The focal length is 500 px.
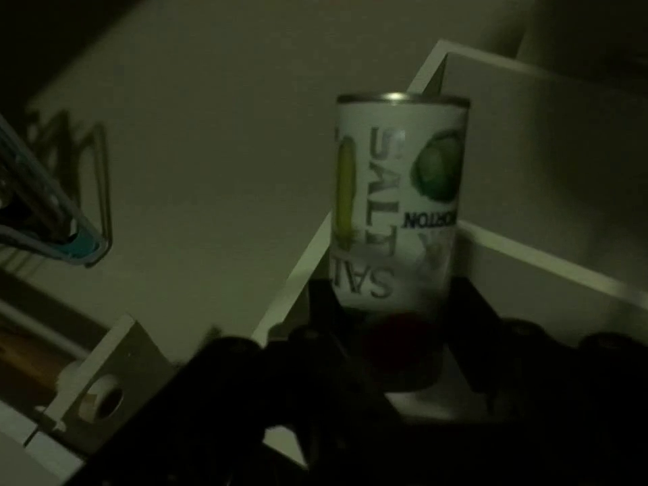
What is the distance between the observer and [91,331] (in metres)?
0.740

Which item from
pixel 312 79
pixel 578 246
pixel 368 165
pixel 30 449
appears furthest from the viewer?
pixel 312 79

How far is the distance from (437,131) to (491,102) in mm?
381

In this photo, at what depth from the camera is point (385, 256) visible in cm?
15.3

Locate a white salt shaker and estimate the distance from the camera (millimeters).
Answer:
(395, 181), 148 millimeters

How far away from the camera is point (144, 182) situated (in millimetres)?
864

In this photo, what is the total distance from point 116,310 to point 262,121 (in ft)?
1.379

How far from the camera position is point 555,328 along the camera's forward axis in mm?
394

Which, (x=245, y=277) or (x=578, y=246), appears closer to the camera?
(x=578, y=246)

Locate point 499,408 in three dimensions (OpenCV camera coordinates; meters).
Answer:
(0.043, 0.040, 0.123)

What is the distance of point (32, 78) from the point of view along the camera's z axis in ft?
3.282

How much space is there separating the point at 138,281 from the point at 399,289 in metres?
0.701

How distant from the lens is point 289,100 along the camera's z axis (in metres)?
0.931

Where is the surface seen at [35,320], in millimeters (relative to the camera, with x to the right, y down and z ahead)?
(-452, 121, 753)

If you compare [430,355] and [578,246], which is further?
[578,246]

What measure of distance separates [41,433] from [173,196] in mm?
501

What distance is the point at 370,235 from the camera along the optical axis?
0.154 m

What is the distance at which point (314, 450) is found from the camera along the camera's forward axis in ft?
0.355
